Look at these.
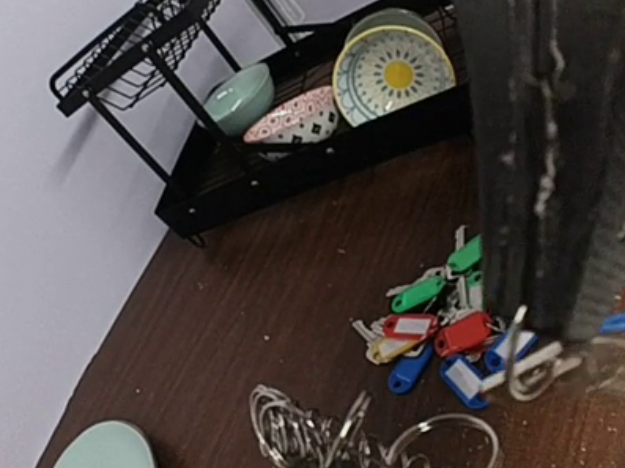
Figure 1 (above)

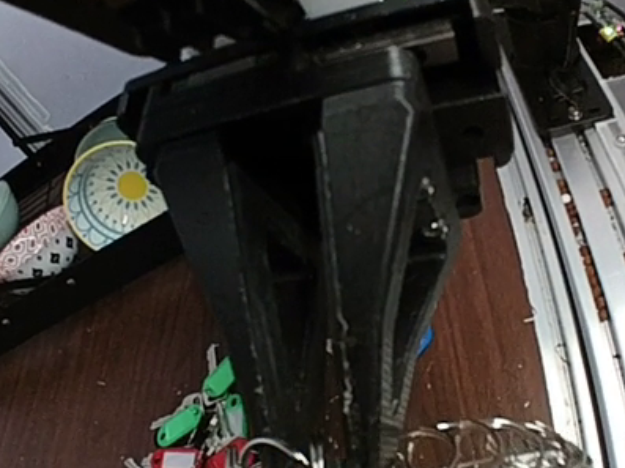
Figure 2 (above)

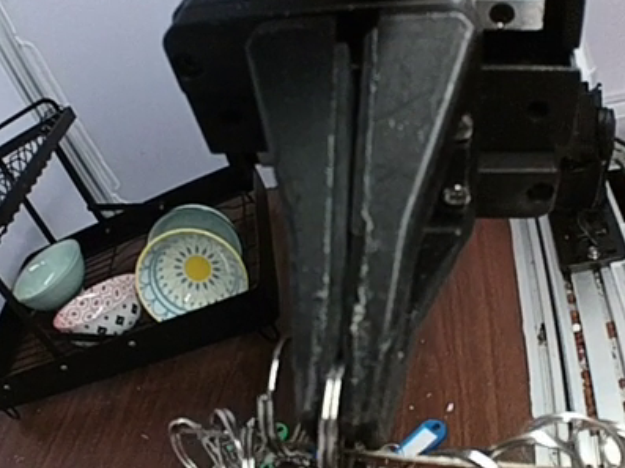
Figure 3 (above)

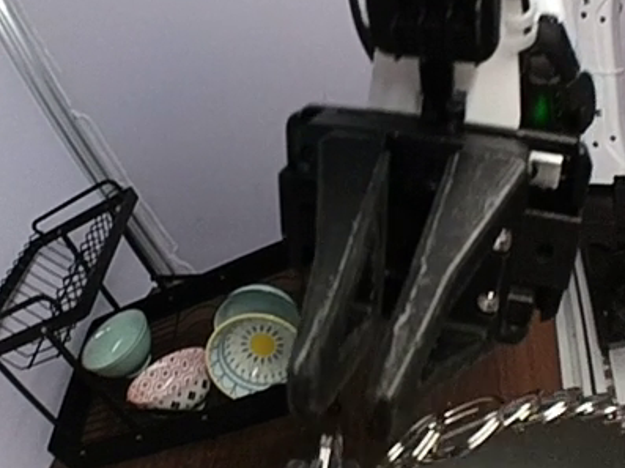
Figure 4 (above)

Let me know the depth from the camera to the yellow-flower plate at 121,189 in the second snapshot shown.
51.0 cm
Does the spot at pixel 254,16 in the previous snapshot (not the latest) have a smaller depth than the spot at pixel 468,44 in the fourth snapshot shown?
Yes
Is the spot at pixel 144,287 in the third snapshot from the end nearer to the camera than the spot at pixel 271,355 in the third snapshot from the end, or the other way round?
The spot at pixel 271,355 in the third snapshot from the end
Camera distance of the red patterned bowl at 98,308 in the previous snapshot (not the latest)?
58.0 cm
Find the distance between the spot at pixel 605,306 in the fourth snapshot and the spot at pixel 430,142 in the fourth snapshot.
47.1 cm
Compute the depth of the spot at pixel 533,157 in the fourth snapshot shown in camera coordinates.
15.1 cm
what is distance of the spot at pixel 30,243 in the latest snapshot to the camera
71.9 cm
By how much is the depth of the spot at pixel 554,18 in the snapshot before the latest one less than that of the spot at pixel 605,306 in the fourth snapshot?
40.1 cm
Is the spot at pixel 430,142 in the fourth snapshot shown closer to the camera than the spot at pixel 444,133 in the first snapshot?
Yes
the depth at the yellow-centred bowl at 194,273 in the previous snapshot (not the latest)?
59.2 cm
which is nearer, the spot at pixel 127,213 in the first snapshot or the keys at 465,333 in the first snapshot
The keys at 465,333 in the first snapshot
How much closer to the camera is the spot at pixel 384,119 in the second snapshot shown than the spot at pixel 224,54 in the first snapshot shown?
65.1 cm
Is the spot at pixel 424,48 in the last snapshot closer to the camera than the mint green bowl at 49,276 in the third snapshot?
Yes
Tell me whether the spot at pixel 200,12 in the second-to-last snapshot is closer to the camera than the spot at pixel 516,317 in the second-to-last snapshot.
Yes
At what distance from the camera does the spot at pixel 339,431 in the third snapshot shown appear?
7.8 cm
